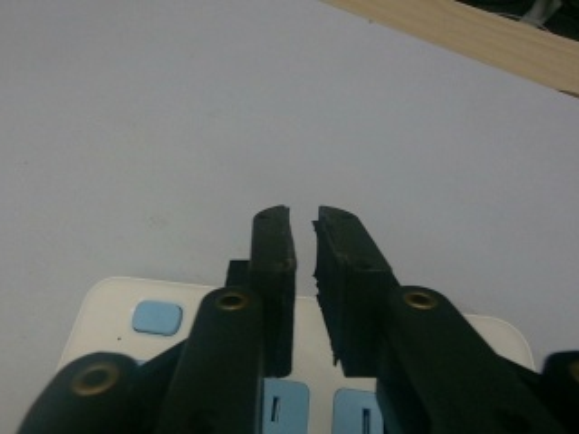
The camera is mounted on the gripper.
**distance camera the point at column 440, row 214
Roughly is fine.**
8 inches

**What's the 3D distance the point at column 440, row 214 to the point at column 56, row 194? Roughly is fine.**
8 inches

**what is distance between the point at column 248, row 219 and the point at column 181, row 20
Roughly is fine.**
8 inches

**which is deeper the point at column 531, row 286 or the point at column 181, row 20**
the point at column 181, row 20

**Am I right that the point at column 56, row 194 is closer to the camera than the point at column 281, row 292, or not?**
no

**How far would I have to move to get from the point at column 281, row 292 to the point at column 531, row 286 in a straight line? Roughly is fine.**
6 inches

